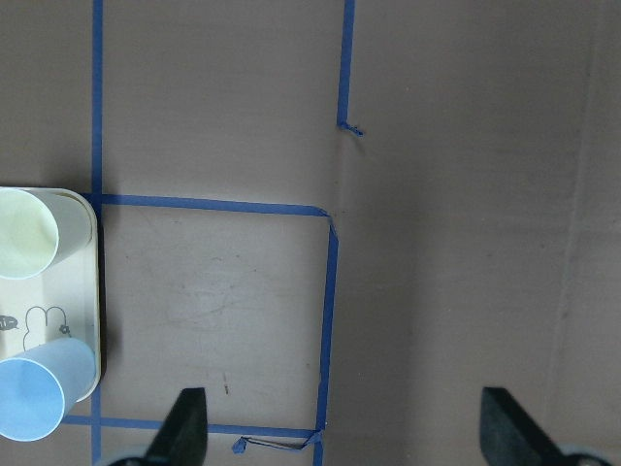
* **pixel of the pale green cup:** x=24, y=233
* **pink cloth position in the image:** Not in the image
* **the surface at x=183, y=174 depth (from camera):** 44.6 cm
